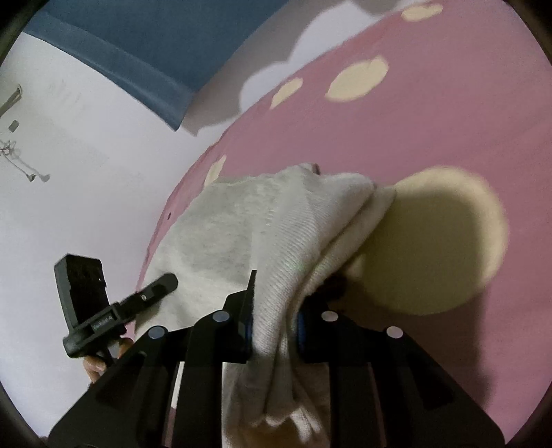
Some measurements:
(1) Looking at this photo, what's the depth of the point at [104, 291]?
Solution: 20.7 centimeters
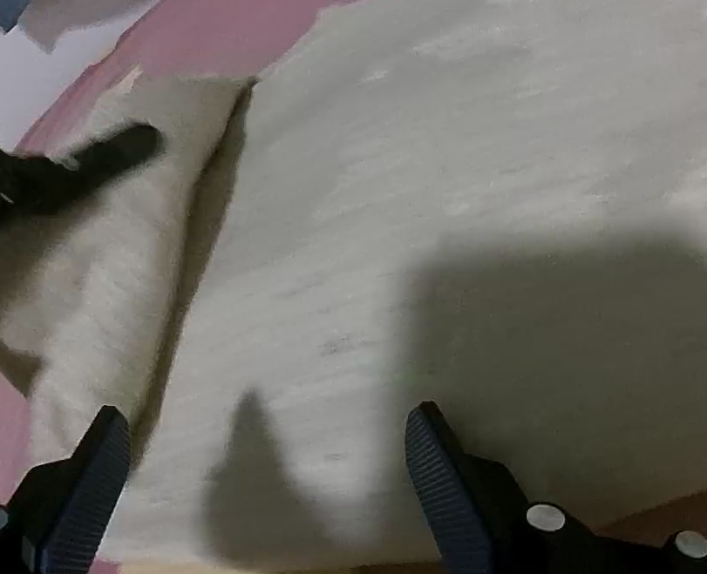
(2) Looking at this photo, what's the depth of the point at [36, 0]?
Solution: 65.7 centimeters
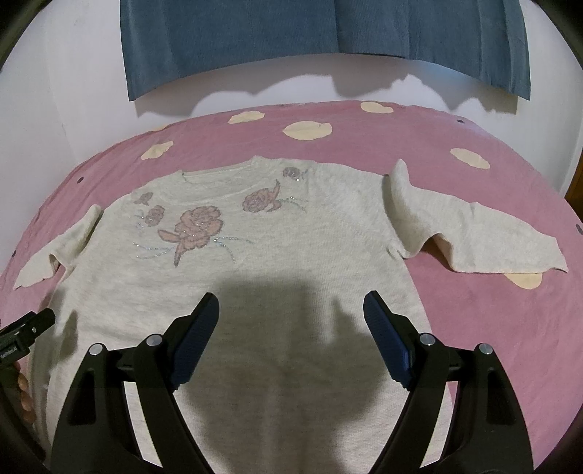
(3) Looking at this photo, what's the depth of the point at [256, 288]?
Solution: 18.6 centimeters
